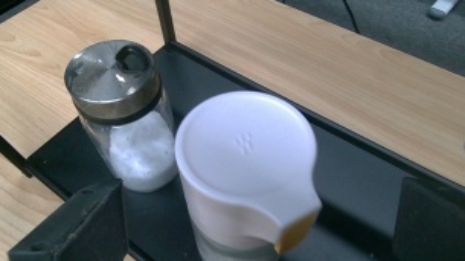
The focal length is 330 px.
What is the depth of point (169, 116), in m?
0.24
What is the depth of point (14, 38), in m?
0.40
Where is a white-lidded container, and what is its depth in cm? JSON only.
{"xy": [246, 141], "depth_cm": 14.1}
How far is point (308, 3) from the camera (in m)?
1.47
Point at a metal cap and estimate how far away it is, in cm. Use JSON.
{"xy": [113, 83], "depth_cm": 19.0}
